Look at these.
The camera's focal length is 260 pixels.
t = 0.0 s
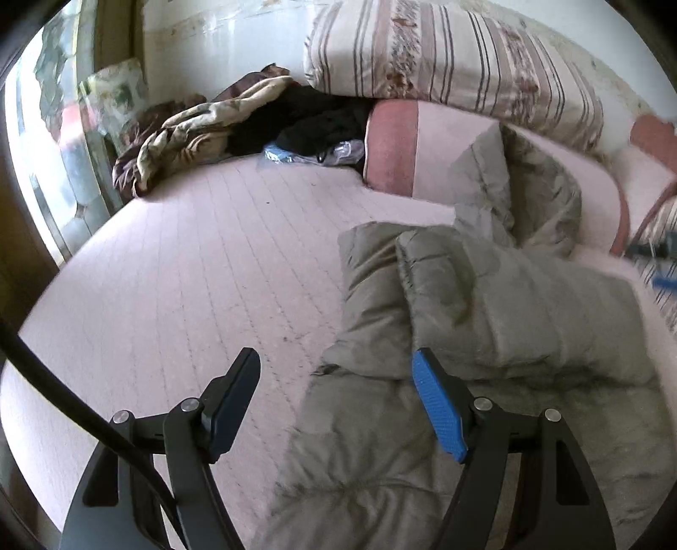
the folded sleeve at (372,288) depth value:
21.8 centimeters.
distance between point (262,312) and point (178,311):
10.4 centimeters.
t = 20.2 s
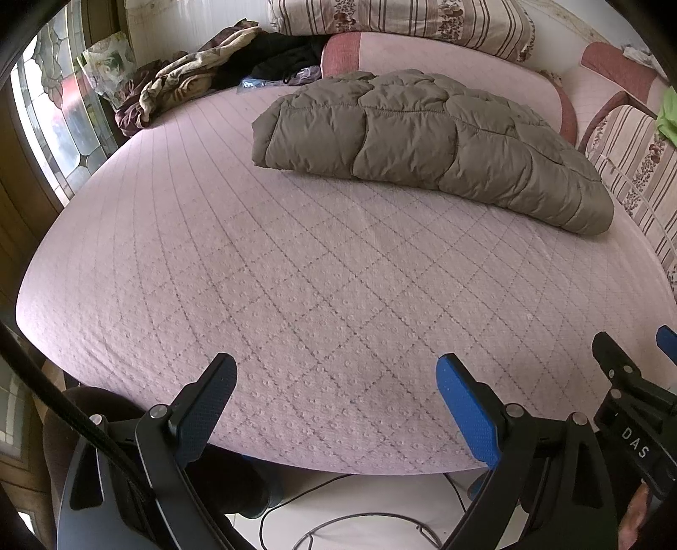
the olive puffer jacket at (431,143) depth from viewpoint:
24.3 centimeters.
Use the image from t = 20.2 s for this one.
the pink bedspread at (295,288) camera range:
22.2 centimeters.
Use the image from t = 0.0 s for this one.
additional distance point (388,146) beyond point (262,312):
22.7 centimeters.
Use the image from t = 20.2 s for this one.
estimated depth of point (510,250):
25.7 centimeters.
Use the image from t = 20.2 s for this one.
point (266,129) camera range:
26.2 centimeters.
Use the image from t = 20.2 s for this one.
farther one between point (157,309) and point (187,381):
Point (157,309).
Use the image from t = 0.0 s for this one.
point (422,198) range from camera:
51.6 centimeters.
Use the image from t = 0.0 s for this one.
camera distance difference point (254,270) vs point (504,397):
14.4 centimeters.
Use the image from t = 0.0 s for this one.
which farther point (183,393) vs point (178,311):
Point (178,311).
